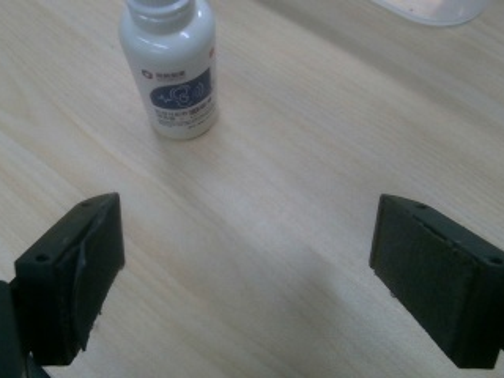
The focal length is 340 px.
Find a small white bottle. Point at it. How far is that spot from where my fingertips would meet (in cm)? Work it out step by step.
Where the fingertips would meet: pixel (242, 208), depth: about 11.2 cm
Small white bottle: pixel (167, 27), depth: about 9.7 cm
Ahead = object depth - fingertip depth = 9.7 - 11.2 = -1.5 cm
Right of the fingertips: about -2.2 cm
Down from the fingertips: about -5.2 cm
Distance = sqrt(ahead^2 + right^2 + down^2) = sqrt((-1.5)^2 + (-2.2)^2 + (-5.2)^2) = 5.8 cm
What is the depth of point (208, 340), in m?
0.119
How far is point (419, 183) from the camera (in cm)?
13.8
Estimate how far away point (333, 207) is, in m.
0.135
